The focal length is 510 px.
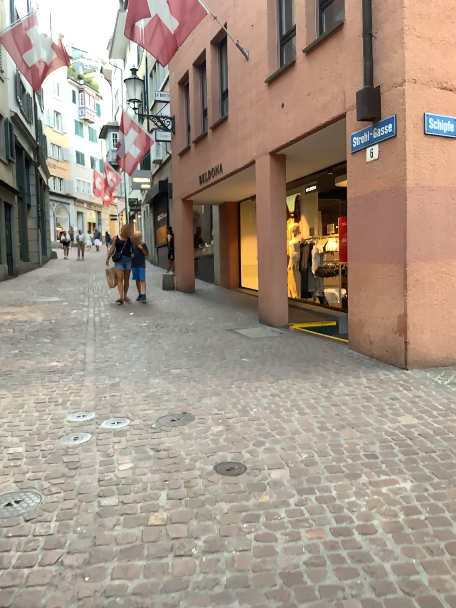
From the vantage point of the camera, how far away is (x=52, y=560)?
211 cm

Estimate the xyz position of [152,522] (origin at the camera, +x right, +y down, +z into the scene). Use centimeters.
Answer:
(-35, 105, 238)

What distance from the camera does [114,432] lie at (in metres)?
3.53

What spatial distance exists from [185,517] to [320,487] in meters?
0.74

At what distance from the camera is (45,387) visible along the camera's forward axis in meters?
4.52

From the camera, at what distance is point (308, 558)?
81.4 inches

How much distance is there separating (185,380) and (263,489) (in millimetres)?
2245

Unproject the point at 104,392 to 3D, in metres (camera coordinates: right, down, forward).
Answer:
(-1.06, 0.82, 4.43)

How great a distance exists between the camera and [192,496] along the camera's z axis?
2621 millimetres

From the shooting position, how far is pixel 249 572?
6.57 feet

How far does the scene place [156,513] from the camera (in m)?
2.47

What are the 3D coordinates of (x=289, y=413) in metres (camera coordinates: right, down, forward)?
(0.47, 0.87, 3.85)

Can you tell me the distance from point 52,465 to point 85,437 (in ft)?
1.44

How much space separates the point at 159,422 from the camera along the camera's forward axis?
3.71 m

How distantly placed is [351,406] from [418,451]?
0.91m

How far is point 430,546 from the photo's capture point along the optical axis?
2.12 meters
